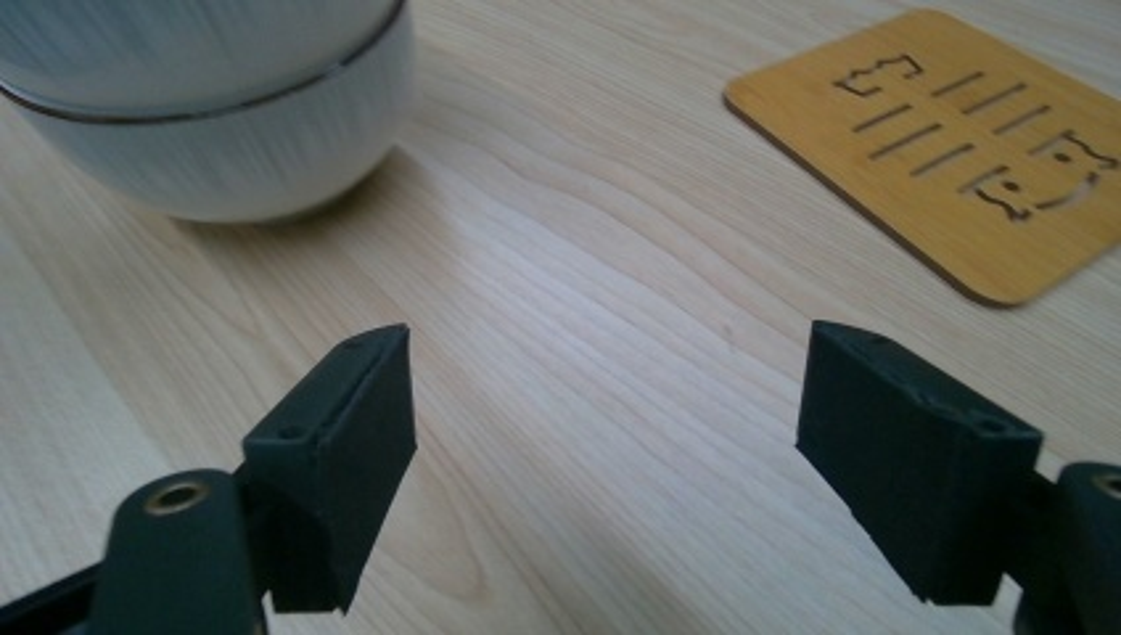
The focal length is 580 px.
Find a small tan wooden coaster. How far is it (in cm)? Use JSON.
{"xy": [950, 133], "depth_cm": 23.0}
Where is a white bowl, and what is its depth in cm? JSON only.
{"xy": [244, 165], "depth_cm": 15.1}
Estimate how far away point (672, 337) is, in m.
0.177
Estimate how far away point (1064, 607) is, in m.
0.061
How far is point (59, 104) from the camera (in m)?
0.135
